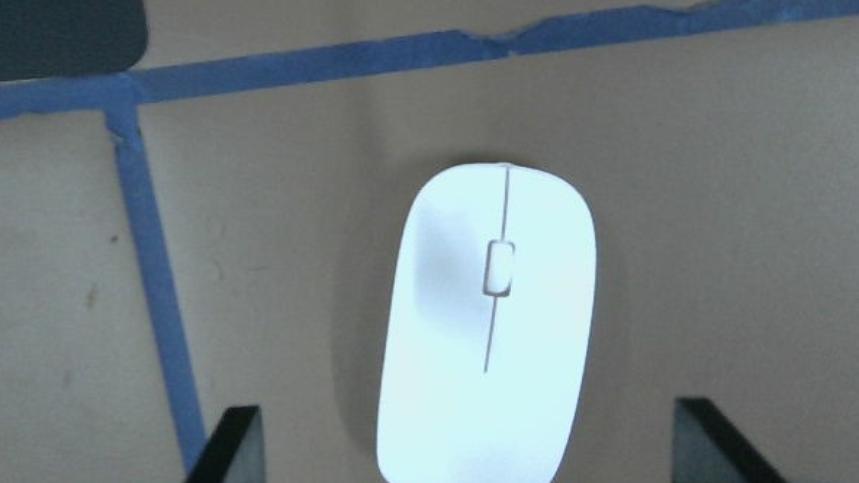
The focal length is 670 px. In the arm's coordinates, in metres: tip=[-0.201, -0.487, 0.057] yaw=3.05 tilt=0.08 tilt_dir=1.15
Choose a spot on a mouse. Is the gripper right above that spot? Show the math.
Mouse: at (486, 331)
Where the gripper would land: (457, 345)
Gap right in the image ~ 0.009 m
Gap up in the image ~ 0.004 m
Image right, in the arm's axes = (cos(yaw), sin(yaw)) = (cos(3.05), sin(3.05)) = (-0.996, 0.091)
Image up, in the arm's axes = (-sin(yaw), cos(yaw)) = (-0.091, -0.996)
Move = gap right * image right + gap up * image up = 0.009 * (-0.996, 0.091) + 0.004 * (-0.091, -0.996) = (-0.009, -0.003) m
New position = tip + move = (-0.201, -0.487) + (-0.009, -0.003) = (-0.210, -0.490) m
Length of the move = sqrt((-0.009)**2 + (-0.003)**2) = 0.009 m
Lined up (within 0.02 m)? 0.009 < 0.02, so yes
